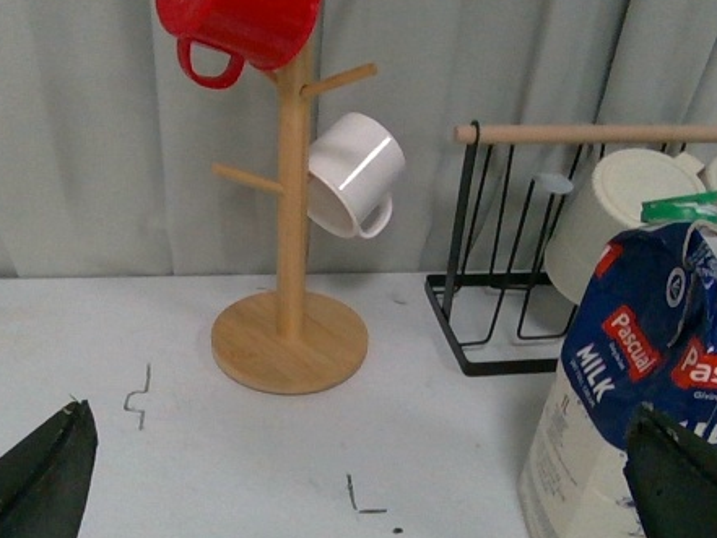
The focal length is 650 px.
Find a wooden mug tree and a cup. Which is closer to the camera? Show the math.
Wooden mug tree: pixel (283, 342), depth ≈ 50.8 cm
Cup: pixel (356, 163), depth ≈ 45.8 cm
Depths: 45.8 < 50.8
Answer: cup
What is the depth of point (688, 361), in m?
0.253
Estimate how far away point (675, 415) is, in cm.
26.1
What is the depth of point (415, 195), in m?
0.566
